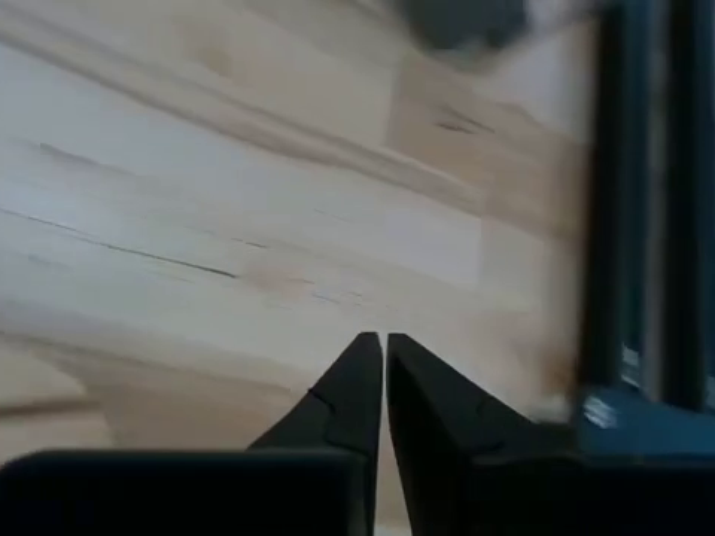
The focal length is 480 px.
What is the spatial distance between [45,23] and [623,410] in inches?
9.15

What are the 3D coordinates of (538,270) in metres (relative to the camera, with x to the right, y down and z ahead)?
(0.078, 0.001, 0.213)

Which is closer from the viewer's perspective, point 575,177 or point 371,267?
point 371,267

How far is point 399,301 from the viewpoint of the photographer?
17.9 cm

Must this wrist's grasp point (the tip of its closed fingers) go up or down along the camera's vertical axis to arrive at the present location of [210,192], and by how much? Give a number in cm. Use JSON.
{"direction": "up", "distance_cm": 4.4}

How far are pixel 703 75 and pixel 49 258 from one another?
31.1 centimetres

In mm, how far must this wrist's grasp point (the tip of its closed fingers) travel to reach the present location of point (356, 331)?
60

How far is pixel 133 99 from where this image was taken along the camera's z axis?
0.490 feet

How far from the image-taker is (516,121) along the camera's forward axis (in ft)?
0.73

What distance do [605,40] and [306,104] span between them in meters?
0.17

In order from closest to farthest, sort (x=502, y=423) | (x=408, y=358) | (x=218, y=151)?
1. (x=502, y=423)
2. (x=408, y=358)
3. (x=218, y=151)

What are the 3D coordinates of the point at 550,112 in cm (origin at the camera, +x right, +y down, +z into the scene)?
(9.2, -7.4, 23.4)

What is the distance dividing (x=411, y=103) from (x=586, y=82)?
11.1 cm

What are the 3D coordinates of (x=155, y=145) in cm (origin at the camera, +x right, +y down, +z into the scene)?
(-6.4, -3.9, 15.0)

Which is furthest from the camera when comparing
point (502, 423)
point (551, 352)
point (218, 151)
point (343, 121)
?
point (551, 352)

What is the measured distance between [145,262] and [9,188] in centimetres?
4.1

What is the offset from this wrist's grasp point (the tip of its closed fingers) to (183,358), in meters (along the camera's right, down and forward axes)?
(-0.058, 0.008, 0.033)

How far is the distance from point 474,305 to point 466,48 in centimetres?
11.0

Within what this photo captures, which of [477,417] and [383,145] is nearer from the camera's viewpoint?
[477,417]

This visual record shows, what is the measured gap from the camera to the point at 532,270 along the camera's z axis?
0.21 m

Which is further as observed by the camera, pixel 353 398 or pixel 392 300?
pixel 392 300

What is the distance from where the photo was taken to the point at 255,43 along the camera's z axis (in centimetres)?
17.2

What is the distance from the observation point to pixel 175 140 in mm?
153

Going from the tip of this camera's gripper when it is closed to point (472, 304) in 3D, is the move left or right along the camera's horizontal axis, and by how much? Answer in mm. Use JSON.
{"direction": "right", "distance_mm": 40}

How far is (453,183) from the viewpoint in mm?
201

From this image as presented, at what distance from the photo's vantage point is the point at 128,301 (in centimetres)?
13.9

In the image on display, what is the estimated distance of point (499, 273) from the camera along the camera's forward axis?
20.3cm
